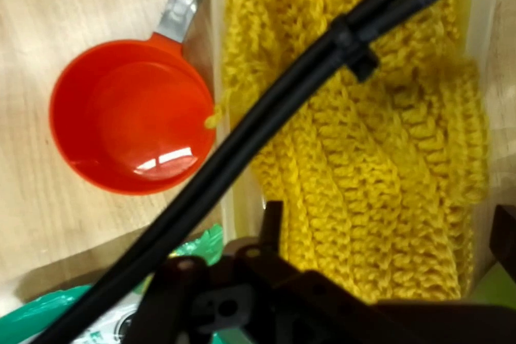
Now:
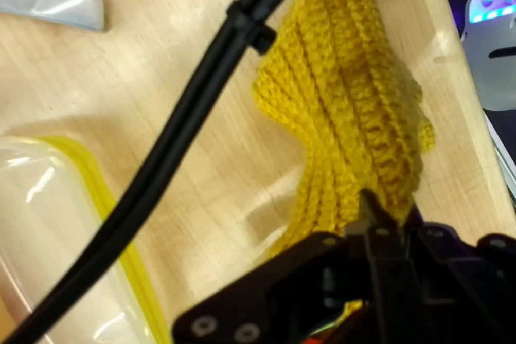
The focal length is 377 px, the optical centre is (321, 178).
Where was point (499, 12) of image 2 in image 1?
out of view
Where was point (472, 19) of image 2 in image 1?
out of view
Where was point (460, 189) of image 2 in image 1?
out of view
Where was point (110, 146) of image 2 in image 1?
out of view
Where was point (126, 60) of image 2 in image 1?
out of view
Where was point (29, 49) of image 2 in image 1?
out of view
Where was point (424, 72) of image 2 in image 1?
out of view
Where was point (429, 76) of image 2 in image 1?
out of view
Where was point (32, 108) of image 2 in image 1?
out of view
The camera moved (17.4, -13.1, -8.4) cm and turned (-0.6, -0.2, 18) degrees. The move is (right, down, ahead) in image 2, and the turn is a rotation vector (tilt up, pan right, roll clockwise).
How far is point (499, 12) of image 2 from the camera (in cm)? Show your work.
Same point in image 1: out of view, so can't triangulate
Depth by eye ≈ 44.2 cm
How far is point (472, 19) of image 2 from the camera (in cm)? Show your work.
Same point in image 1: out of view, so can't triangulate
Depth by eye ≈ 47.6 cm
